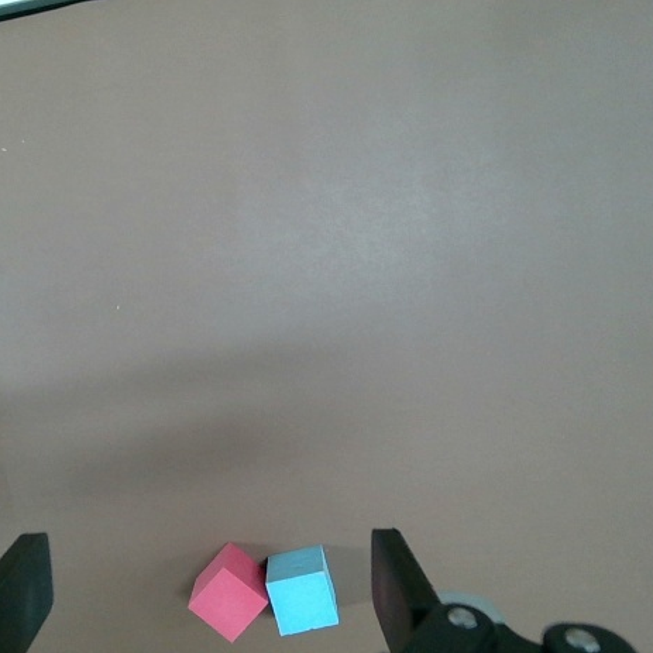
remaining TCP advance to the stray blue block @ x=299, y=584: 36 centimetres
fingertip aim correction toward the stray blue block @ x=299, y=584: right 7 centimetres, down 23 centimetres
